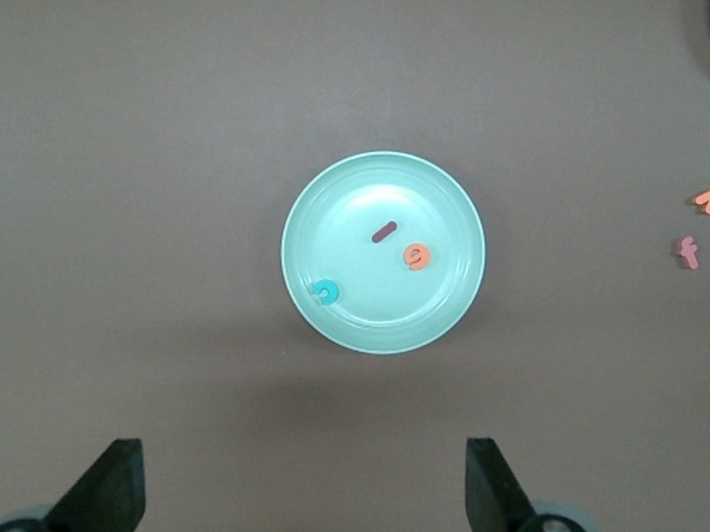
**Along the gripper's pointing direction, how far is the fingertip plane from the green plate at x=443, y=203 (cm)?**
about 38.1 cm

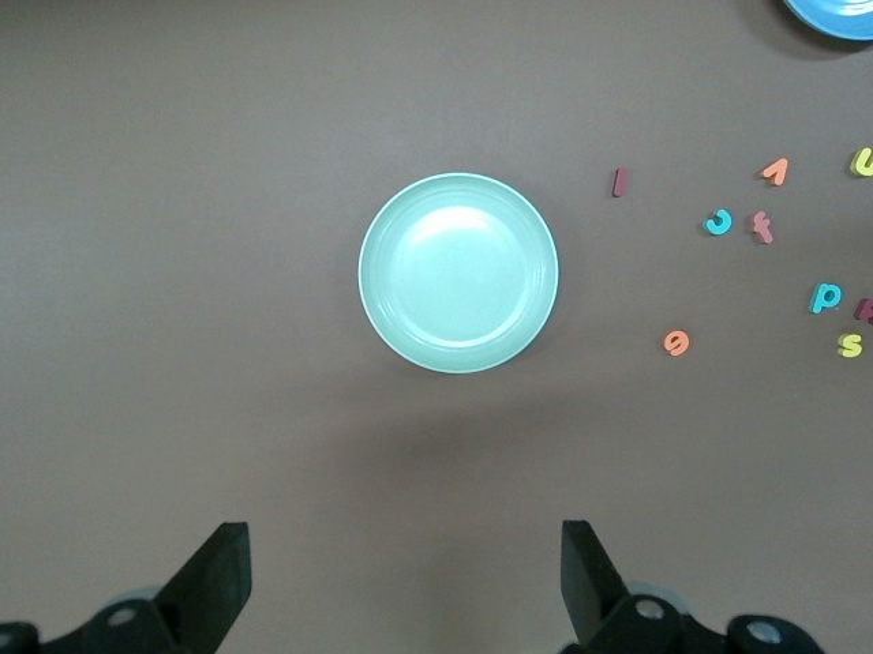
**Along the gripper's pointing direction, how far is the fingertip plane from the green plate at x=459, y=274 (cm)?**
about 38.4 cm

